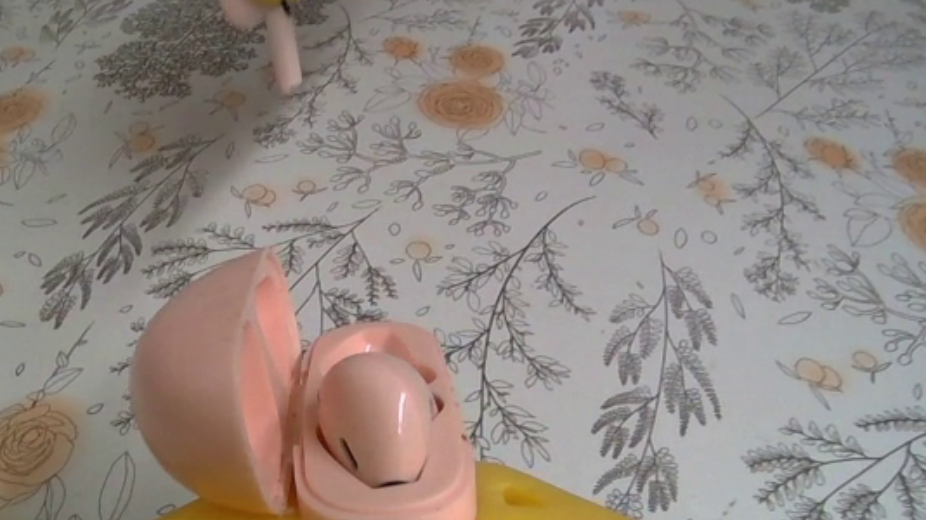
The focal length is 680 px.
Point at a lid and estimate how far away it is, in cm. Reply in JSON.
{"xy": [215, 364], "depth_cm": 6.7}
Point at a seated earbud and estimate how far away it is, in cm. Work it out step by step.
Location: (377, 408)
Edges: (377, 352), (377, 486)
Span in pixels = 486 - 352 = 134 px
Real span ≈ 1.4 cm
Distance = focal length · real span / span in pixels = 680 · 1.4 / 134 = 7.1 cm
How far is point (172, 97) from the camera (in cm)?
31.0
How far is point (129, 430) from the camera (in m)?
0.193
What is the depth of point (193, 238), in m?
0.247
